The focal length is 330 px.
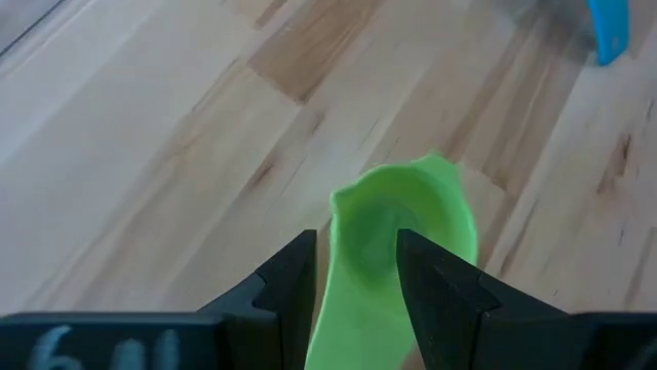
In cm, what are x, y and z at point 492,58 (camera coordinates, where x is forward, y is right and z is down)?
(20.9, 10.2, -8.2)

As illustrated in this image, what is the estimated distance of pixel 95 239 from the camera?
0.15 meters

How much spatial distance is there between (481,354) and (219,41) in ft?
0.59

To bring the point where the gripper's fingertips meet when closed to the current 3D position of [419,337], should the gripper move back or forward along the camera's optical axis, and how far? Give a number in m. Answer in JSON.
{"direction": "back", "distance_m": 0.021}

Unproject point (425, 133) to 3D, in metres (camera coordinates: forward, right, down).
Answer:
(0.190, 0.054, -0.031)

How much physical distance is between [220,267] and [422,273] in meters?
0.10

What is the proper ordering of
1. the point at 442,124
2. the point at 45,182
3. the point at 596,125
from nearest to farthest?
1. the point at 45,182
2. the point at 442,124
3. the point at 596,125

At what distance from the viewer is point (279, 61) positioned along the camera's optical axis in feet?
0.59

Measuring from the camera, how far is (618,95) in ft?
0.74

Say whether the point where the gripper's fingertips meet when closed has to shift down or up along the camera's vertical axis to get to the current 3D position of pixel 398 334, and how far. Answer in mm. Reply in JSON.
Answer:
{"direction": "down", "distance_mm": 54}

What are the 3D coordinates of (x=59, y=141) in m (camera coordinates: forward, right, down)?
(0.151, -0.125, -0.021)

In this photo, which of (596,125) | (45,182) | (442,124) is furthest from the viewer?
(596,125)

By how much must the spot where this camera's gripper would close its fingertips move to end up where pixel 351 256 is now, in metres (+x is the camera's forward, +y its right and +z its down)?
(0.054, 0.000, 0.015)

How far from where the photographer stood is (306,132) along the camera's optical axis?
17.6 centimetres

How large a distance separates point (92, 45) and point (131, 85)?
27 mm

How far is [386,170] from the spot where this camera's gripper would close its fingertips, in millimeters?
49

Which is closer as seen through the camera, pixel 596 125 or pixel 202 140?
pixel 202 140

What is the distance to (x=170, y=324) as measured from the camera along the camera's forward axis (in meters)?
0.04

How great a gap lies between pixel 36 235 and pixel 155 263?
51 millimetres

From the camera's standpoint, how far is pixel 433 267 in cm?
7.8

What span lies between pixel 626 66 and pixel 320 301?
0.26 meters

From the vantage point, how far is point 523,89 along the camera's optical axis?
0.21 meters

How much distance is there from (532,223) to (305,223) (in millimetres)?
134

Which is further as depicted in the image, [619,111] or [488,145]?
[619,111]

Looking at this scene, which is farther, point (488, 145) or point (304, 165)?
point (488, 145)

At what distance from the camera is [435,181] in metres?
0.15

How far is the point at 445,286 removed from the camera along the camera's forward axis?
72mm
